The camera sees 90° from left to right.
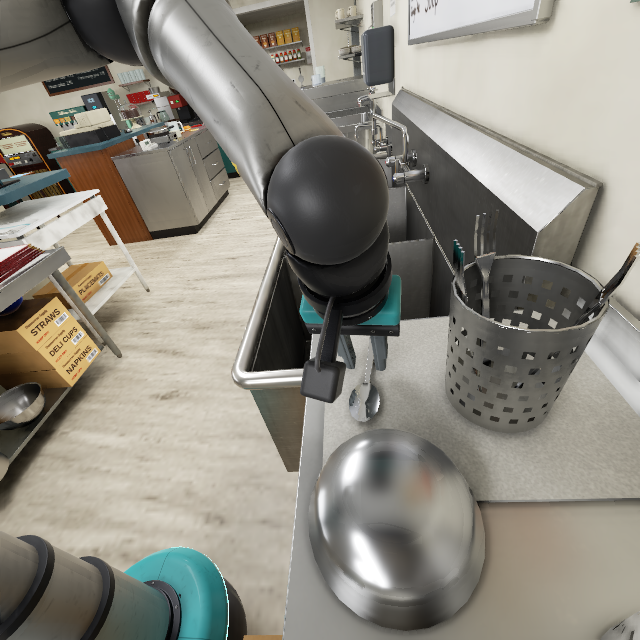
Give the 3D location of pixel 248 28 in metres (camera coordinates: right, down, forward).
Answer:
(-1.564, -6.376, 7.018)

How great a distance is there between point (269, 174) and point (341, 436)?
0.852 feet

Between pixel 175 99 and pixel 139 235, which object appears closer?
pixel 139 235

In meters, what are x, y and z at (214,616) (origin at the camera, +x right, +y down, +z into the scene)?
(-0.241, 0.677, 0.732)

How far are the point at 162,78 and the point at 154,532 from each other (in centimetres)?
152.1

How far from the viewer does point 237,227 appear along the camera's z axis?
3666 mm

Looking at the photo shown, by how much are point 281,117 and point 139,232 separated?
4.21 m

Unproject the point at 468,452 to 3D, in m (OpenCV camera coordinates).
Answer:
(0.139, 0.124, 0.301)

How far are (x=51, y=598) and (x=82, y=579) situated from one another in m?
0.06

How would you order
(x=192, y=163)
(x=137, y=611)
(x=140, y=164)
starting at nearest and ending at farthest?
(x=137, y=611), (x=140, y=164), (x=192, y=163)

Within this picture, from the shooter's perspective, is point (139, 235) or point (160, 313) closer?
point (160, 313)

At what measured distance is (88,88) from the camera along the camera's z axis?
5239 mm

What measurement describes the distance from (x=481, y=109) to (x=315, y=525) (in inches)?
32.77

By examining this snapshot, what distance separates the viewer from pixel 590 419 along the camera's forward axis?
30.8 cm

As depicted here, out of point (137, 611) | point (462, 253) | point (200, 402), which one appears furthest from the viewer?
point (200, 402)

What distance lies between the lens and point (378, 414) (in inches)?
13.72

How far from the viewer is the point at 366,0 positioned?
113.84 inches

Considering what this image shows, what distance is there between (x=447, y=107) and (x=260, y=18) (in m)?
8.04

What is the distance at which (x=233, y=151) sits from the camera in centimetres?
18.9

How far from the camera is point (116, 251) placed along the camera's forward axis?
368.1 cm

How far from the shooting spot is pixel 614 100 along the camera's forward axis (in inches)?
13.78

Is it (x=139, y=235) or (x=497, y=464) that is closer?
(x=497, y=464)

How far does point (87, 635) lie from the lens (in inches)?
20.44
